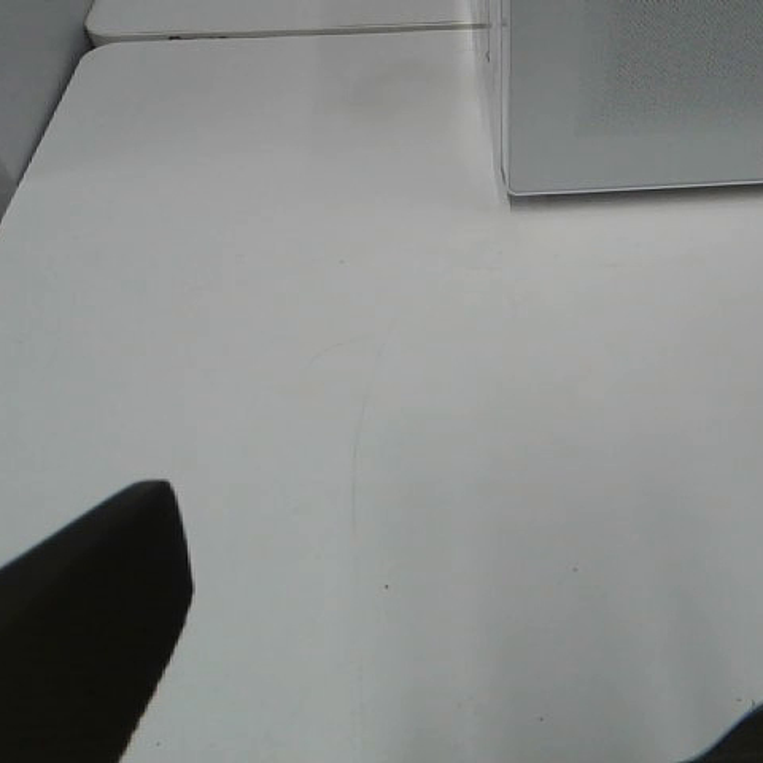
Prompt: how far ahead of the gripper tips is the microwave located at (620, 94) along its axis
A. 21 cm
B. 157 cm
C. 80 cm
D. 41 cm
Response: D

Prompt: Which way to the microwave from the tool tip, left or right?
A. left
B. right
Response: B

